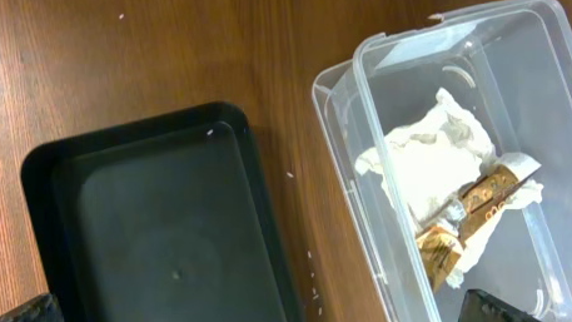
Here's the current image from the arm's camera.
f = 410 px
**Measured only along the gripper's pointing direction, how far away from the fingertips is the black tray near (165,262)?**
Around 21.9 cm forward.

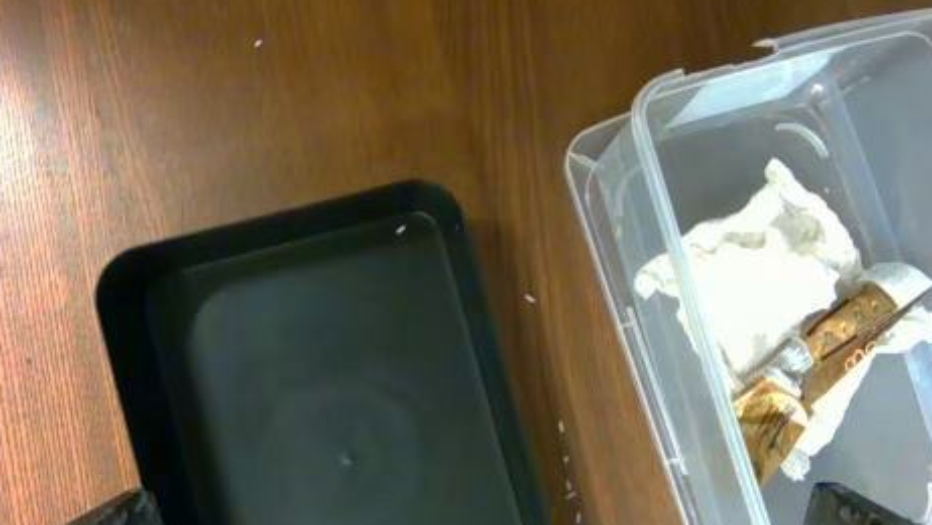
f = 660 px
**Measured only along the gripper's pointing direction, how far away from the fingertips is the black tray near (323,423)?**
Around 22.4 cm forward.

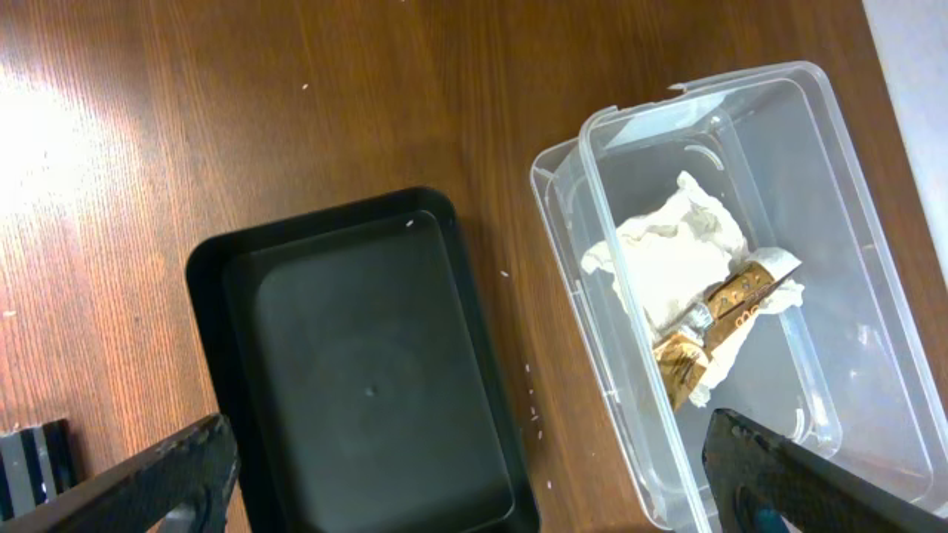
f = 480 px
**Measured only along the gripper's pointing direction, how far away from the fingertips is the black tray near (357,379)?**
Around 21.8 cm forward.

